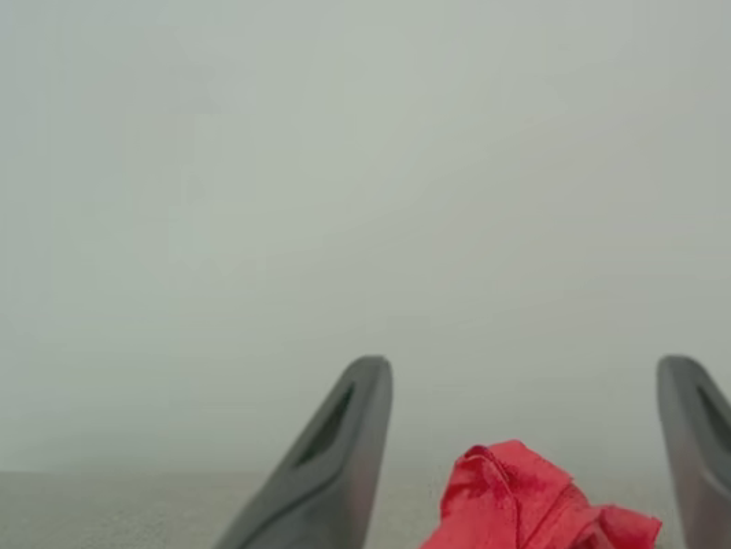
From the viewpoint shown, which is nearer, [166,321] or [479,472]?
[479,472]

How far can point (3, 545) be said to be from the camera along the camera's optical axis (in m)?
0.490

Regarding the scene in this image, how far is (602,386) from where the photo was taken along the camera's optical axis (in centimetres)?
56.3

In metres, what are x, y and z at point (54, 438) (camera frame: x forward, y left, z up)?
(0.874, 0.365, -0.198)

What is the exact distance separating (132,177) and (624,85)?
1.490 ft

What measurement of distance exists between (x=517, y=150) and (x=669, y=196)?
12.6 cm

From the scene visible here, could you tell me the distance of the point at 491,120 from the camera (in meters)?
0.532

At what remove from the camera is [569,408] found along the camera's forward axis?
0.583 meters

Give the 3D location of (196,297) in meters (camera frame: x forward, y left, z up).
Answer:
(0.707, 0.160, -0.024)

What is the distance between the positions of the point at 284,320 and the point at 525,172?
27.9 cm

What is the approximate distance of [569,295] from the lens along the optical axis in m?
0.550

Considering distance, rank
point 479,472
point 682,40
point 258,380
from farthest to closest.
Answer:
point 258,380 > point 682,40 > point 479,472

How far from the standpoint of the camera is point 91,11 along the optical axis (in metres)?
0.648

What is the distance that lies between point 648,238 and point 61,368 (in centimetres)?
65.3

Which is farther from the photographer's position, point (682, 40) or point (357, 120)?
point (357, 120)

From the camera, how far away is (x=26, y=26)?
2.228 feet

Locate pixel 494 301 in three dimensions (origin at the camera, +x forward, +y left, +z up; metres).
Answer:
(0.580, -0.112, -0.022)

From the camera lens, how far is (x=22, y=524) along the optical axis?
0.518 meters

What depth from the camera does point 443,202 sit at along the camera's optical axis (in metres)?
0.570

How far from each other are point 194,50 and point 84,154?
0.163 m

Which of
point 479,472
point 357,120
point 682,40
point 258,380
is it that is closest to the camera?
point 479,472

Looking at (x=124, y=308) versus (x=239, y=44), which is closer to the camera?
(x=239, y=44)

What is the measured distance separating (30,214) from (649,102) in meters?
0.607
